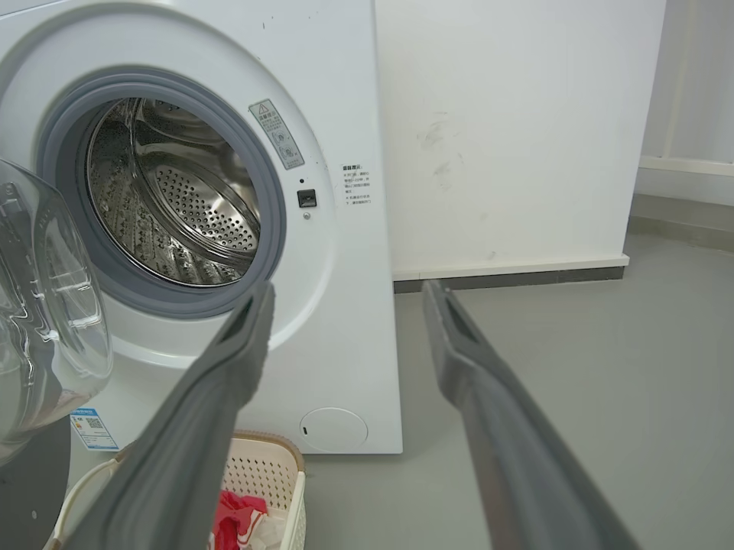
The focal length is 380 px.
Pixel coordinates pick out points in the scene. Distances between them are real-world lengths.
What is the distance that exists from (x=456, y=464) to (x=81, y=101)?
0.78 metres

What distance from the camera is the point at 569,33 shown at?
0.89 meters

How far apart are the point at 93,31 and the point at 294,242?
0.33 meters

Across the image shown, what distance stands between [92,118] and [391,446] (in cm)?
67.2

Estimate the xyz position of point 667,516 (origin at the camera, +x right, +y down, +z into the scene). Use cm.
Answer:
(44.3, 35.7, 56.5)

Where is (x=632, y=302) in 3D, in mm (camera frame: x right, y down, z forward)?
(713, 73, 1054)

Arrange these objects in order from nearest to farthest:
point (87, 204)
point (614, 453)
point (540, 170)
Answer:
point (87, 204)
point (614, 453)
point (540, 170)

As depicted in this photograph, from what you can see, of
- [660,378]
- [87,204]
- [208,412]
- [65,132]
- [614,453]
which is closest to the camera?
[208,412]

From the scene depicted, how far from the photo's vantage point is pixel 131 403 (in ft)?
2.06

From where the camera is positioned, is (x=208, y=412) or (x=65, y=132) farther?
(x=65, y=132)

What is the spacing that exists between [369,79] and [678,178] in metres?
1.62

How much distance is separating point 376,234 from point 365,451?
15.99 inches

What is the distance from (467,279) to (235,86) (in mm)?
900

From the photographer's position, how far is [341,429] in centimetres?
63.6

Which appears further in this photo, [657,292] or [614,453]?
[657,292]

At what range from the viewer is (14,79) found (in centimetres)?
41.4

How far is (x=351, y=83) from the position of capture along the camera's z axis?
39.5cm

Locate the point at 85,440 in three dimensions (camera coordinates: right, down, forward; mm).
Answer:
(-541, 319, 681)

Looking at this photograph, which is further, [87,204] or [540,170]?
[540,170]

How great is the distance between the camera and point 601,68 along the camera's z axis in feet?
3.03

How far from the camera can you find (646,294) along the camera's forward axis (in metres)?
1.08

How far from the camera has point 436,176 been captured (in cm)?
103.1

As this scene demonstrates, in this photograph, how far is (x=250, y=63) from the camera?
0.40 m
